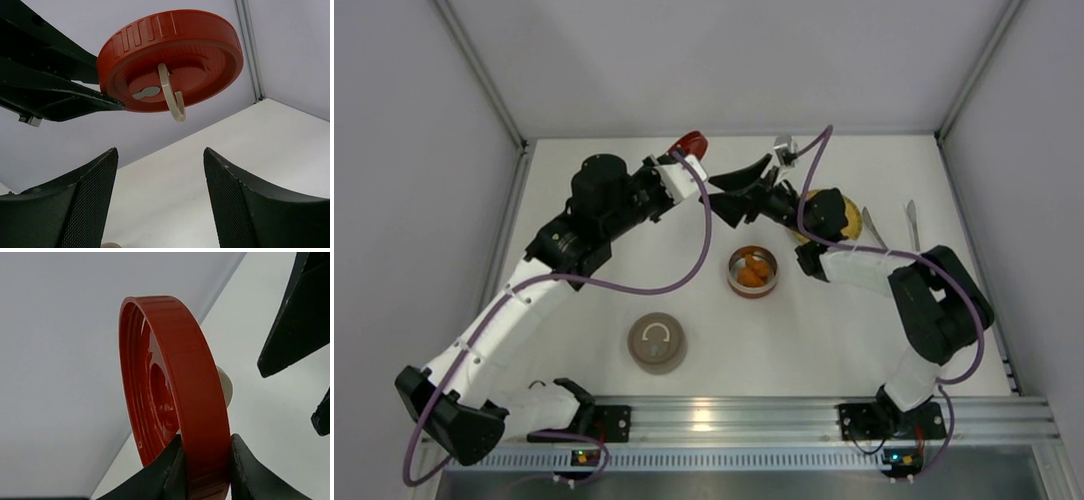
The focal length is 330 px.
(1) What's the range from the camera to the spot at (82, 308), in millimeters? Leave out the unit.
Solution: 551
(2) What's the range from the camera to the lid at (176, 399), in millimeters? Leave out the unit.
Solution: 119
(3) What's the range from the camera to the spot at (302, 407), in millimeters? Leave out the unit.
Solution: 461
